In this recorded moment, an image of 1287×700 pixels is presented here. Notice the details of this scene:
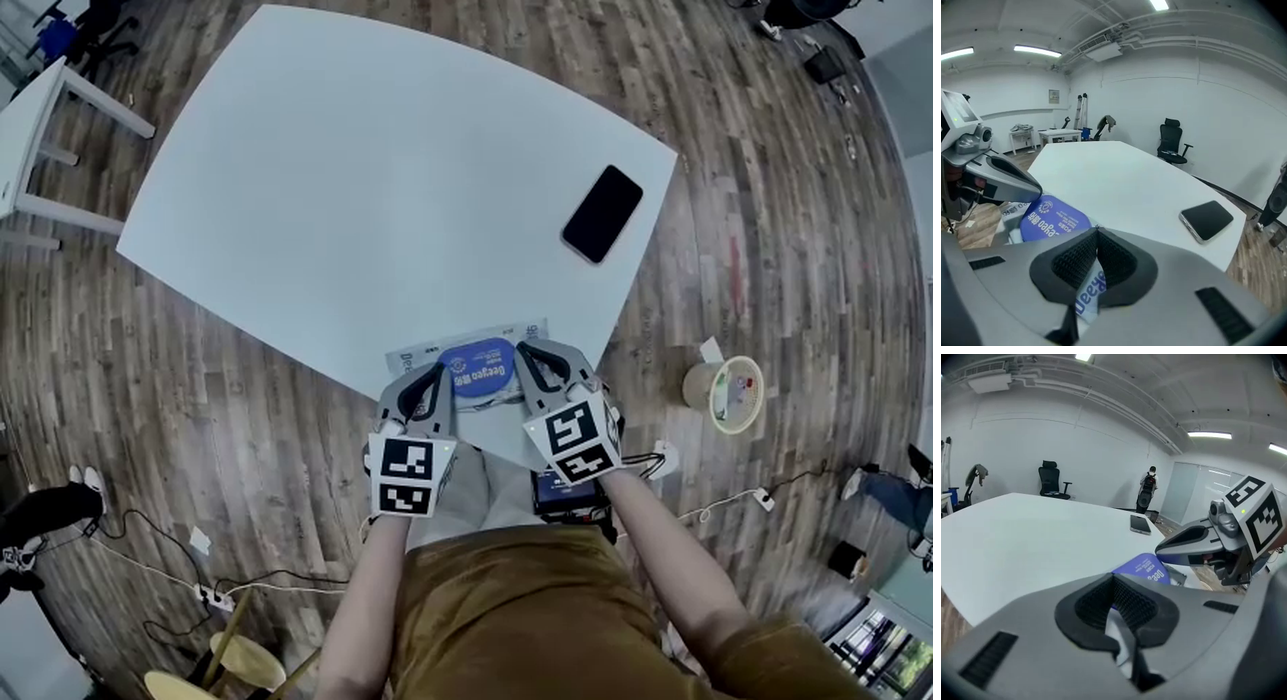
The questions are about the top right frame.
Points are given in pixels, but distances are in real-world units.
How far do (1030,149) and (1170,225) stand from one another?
4.29 meters

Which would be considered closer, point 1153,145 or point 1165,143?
point 1165,143

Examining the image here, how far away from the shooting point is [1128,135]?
2.79 meters

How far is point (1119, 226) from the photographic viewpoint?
0.526ft

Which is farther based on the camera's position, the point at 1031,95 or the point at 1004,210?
the point at 1031,95

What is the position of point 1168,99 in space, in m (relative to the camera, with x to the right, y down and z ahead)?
(1.245, -1.598, 1.969)

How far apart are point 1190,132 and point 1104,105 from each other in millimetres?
2428

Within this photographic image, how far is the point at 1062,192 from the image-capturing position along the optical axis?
0.22m

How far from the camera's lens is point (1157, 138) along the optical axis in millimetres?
2421

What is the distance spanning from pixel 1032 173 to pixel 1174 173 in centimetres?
50.0

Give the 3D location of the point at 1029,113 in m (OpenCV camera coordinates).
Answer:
(-2.803, -2.092, 2.610)

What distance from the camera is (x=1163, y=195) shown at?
252 mm

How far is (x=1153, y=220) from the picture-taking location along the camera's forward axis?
0.18 metres

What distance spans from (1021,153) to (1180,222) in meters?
4.00

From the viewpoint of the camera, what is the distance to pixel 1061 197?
0.660 feet

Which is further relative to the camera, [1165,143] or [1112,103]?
[1112,103]

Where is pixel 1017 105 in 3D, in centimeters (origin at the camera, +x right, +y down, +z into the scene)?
(-297.1, -223.7, 216.2)

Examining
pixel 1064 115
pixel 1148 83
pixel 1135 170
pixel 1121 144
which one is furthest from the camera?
pixel 1064 115

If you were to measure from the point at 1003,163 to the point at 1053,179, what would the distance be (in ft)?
0.51

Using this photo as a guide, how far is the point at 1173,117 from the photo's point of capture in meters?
2.06

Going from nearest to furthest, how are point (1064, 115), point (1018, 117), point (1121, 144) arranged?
point (1121, 144)
point (1018, 117)
point (1064, 115)

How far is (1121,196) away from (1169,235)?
12.3cm

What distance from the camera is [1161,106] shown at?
2.11 m
